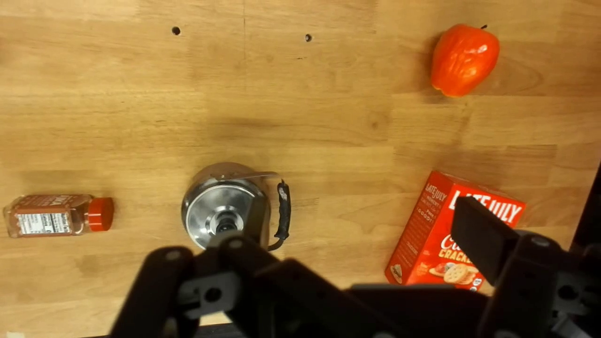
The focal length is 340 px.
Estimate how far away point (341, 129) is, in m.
0.48
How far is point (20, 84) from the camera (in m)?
0.40
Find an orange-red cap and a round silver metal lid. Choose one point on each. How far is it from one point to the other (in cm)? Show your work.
Orange-red cap: pixel (101, 208), depth ≈ 43.0 cm
Round silver metal lid: pixel (216, 209), depth ≈ 40.1 cm
Offset across the image ≈ 15.1 cm
Depth offset = 43.0 - 40.1 = 2.9 cm
Distance = √(offset across the image² + depth offset²) = √(15.1² + 2.9²) = 15.4 cm
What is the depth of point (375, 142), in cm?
49.4
